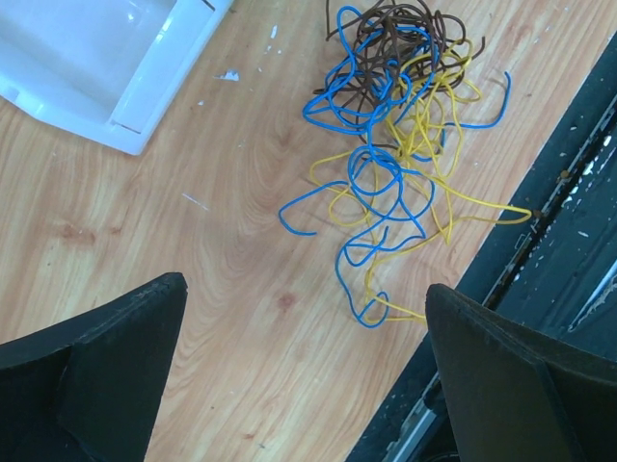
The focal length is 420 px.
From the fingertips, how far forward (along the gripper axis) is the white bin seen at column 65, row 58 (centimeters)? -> 19
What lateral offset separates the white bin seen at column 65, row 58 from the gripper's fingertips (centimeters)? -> left: 17
